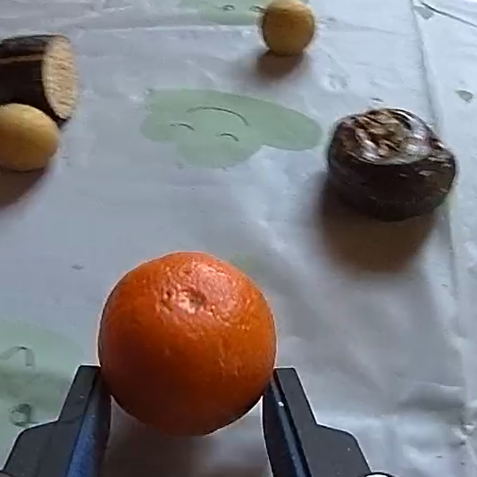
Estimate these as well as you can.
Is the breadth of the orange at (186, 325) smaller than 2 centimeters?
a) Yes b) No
b

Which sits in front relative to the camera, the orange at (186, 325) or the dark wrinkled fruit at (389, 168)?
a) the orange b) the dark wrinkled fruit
a

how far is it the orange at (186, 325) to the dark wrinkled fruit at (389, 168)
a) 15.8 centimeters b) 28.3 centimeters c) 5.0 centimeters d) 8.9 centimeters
d

